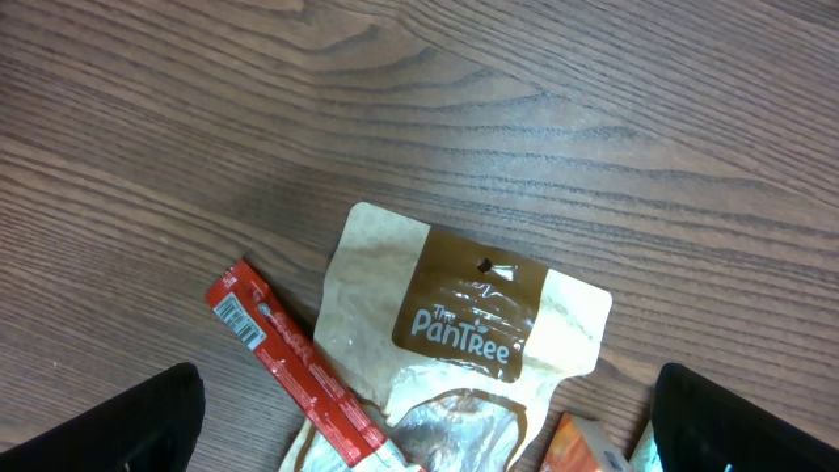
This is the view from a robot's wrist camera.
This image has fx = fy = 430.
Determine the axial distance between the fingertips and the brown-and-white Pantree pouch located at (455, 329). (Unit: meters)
roughly 0.106 meters
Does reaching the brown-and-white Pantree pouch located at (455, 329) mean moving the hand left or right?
right
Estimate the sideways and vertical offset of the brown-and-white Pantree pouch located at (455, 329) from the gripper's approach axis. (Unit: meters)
right 0.019 meters, then down 0.068 meters
